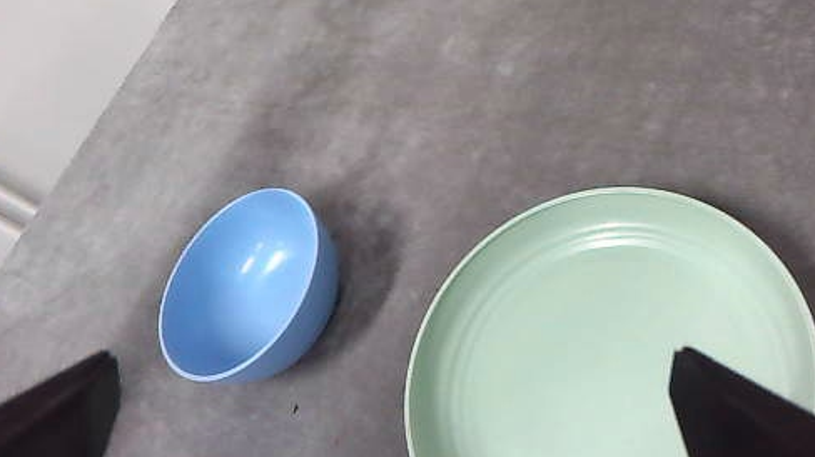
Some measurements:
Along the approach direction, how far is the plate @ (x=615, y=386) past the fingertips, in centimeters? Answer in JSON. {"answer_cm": 20}
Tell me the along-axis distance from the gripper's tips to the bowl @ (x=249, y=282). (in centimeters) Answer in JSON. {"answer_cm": 38}
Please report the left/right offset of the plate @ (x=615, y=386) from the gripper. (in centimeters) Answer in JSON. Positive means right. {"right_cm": 11}
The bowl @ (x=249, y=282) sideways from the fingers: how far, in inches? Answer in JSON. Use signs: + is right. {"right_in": -4}
